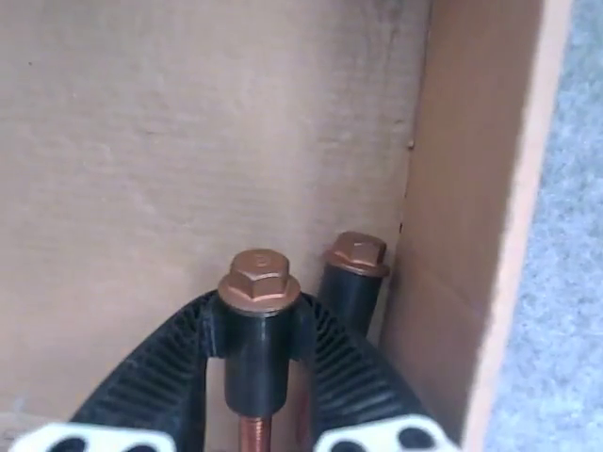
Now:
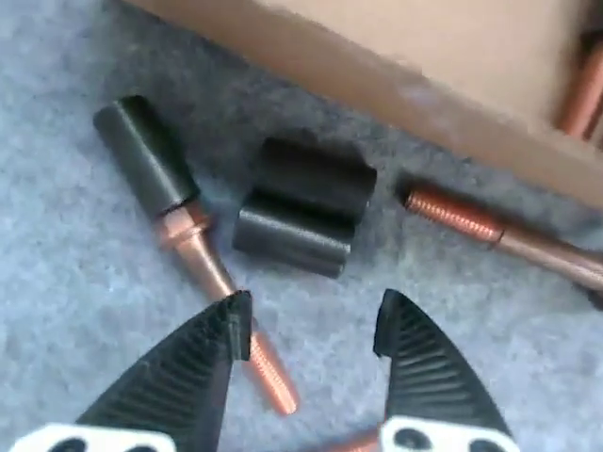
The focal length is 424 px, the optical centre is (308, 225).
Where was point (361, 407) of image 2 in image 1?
out of view
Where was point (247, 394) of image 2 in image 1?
out of view
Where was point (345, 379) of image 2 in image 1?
out of view
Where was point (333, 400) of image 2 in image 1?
out of view
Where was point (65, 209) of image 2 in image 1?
out of view
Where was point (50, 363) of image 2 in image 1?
out of view
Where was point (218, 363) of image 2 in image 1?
on the gripper
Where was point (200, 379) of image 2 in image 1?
on the gripper
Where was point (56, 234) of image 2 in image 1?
out of view
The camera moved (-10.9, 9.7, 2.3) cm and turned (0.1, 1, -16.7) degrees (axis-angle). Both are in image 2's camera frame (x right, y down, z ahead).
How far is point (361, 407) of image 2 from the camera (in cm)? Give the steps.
In image 1: out of view, so can't triangulate
Depth: about 15.0 cm
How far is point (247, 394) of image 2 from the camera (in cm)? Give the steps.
In image 1: out of view, so can't triangulate
Depth: about 15.3 cm
